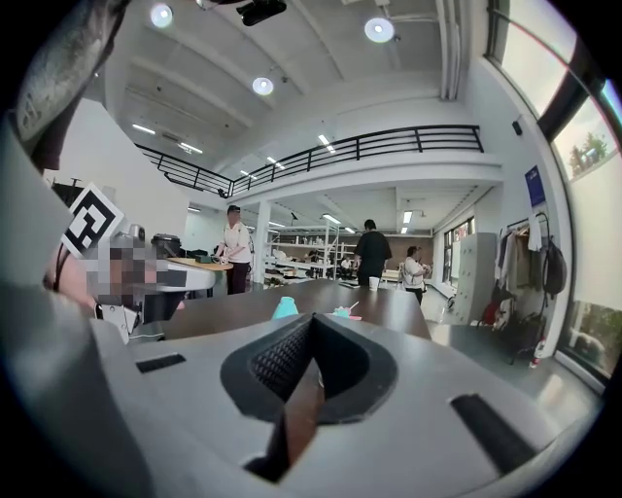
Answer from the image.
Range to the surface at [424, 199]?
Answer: 3.22 metres
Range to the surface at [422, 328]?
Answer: 0.41 metres
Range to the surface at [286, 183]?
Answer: 3.52 metres
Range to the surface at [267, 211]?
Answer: 4.16 metres
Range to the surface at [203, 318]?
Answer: 0.37 metres
